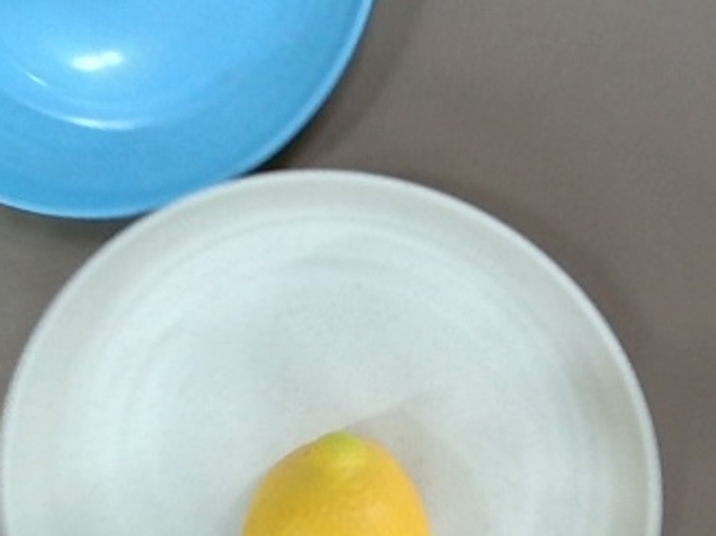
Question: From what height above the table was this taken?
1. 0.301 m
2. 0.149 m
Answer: 1. 0.301 m

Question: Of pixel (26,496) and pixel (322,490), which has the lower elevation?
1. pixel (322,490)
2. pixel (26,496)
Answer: 2. pixel (26,496)

